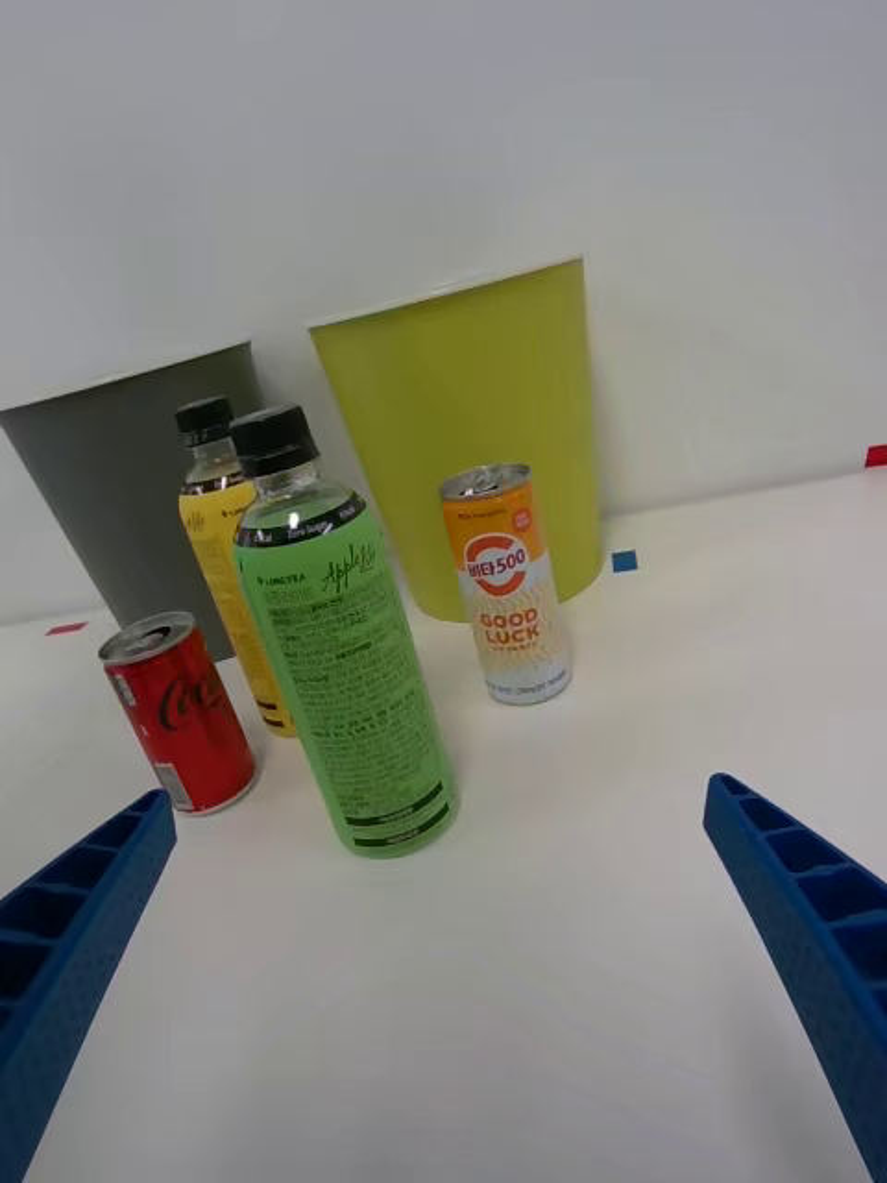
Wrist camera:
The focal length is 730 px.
Before I go further, how long is the short red can? I need it in inches. Use a full sentence. Measured along its longest side, the short red can is about 4.5 inches.
Please work out how wide the short red can is. I need it in inches. Tell me briefly. For the short red can, the width is 2.0 inches.
teleop here, will the green-label bottle fit between the pads at 4 inches open? Write 1 for yes and 0 for no. 1
Which is nearest the camera out of the gray bin near column 128, row 461 and the short red can? Use a full sentence. Of the gray bin near column 128, row 461 and the short red can, nearest the camera position is the short red can.
whats closer to the camera the light green bin near column 470, row 427 or the green-label bottle
Use a full sentence. In this photo, of the light green bin near column 470, row 427 and the green-label bottle, the one closer to the camera is the green-label bottle.
